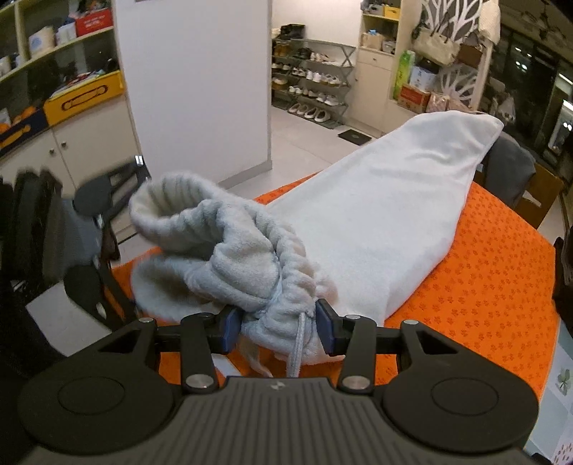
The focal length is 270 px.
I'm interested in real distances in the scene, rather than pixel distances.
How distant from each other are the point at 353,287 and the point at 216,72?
1449 mm

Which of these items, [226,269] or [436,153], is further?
[436,153]

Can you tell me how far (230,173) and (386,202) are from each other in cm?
147.7

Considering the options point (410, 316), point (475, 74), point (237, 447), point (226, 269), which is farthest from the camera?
point (475, 74)

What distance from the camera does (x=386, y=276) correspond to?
0.33 metres

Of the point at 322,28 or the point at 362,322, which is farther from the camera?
the point at 322,28

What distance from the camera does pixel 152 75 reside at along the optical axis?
3.430ft

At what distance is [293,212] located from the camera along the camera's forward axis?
1.368 feet

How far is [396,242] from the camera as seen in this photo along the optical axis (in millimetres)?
373

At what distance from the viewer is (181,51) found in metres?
1.05

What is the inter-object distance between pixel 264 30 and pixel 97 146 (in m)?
1.16

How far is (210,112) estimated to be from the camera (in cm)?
141.0

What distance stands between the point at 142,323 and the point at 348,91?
2.84 metres

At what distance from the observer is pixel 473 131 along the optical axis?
548mm

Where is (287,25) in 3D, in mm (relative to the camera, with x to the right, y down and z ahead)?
(84, -2401, 2274)

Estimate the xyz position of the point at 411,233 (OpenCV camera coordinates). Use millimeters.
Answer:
(207, -12, 386)

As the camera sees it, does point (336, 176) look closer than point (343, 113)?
Yes

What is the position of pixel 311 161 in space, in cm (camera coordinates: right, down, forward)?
(24.6, -63.3, 204.3)

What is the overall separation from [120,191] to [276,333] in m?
0.23

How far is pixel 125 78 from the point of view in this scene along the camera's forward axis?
962 mm

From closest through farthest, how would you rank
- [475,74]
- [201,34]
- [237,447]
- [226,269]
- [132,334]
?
[237,447] < [132,334] < [226,269] < [201,34] < [475,74]

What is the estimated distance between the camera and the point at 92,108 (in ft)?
3.07

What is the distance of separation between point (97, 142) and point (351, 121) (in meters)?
2.37
